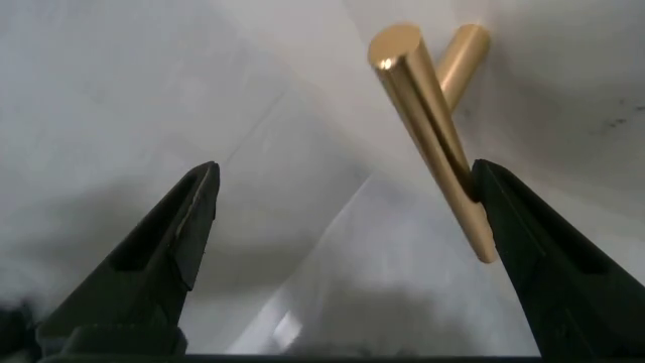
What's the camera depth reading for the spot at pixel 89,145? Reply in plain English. The spot at pixel 89,145 has a depth from the camera of 46 centimeters.
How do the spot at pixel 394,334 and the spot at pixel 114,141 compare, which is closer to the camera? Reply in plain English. Out of the spot at pixel 394,334 and the spot at pixel 114,141, closest to the camera is the spot at pixel 114,141.
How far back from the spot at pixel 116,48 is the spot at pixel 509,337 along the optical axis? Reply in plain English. The distance from the camera to the spot at pixel 509,337 exceeds that to the spot at pixel 116,48 by 16 centimeters.
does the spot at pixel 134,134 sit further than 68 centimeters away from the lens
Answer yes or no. no
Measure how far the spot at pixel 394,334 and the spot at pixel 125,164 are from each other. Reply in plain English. The spot at pixel 394,334 and the spot at pixel 125,164 are 60 centimeters apart.
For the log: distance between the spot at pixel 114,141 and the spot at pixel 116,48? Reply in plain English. The 3D distance between the spot at pixel 114,141 and the spot at pixel 116,48 comes to 13 centimeters.
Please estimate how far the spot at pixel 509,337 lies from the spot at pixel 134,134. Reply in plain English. Going straight from the spot at pixel 509,337 to the spot at pixel 134,134 covers 70 centimeters.
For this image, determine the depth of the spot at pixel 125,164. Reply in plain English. The spot at pixel 125,164 lies at roughly 49 centimeters from the camera.
